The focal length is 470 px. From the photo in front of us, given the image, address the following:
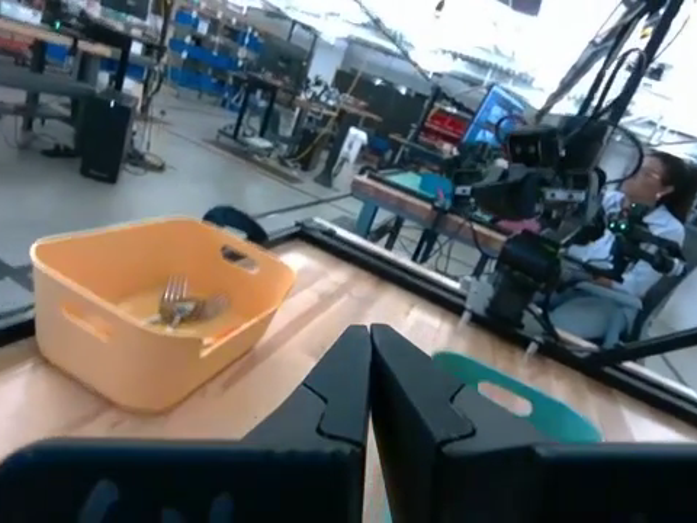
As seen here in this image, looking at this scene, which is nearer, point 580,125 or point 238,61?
point 580,125

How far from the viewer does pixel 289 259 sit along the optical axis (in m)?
0.713

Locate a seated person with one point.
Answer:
[664, 228]

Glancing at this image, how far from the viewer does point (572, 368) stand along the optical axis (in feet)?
2.369

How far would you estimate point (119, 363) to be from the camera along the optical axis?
0.297 metres

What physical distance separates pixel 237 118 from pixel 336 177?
4.124 feet

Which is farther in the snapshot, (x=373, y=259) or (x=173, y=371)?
(x=373, y=259)

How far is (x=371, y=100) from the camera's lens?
502.4 cm

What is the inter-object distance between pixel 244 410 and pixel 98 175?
347.1 centimetres

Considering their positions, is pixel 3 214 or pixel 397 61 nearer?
pixel 3 214

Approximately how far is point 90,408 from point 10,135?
415.4cm

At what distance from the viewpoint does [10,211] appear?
241.2 centimetres

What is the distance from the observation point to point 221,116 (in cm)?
514.2

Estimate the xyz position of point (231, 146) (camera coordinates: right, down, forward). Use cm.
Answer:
(-128.9, -126.8, 513.4)

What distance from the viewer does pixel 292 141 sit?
5.171 metres

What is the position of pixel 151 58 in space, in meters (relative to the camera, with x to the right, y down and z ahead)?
(-1.611, -1.657, 3.778)

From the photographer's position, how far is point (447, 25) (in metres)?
4.662
